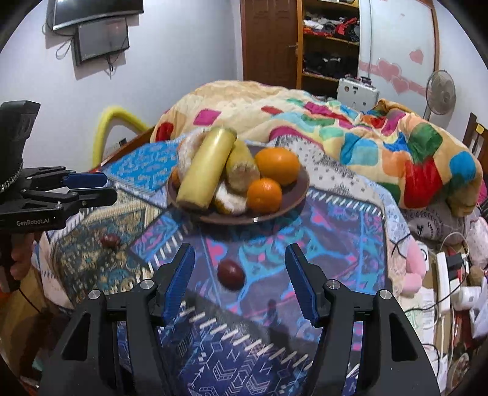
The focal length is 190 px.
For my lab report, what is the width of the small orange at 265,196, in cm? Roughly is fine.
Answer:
Roughly 3 cm.
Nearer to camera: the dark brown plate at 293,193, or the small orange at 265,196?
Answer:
The small orange sits closer.
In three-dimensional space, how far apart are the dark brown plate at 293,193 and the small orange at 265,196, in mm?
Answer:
Estimated: 63 mm.
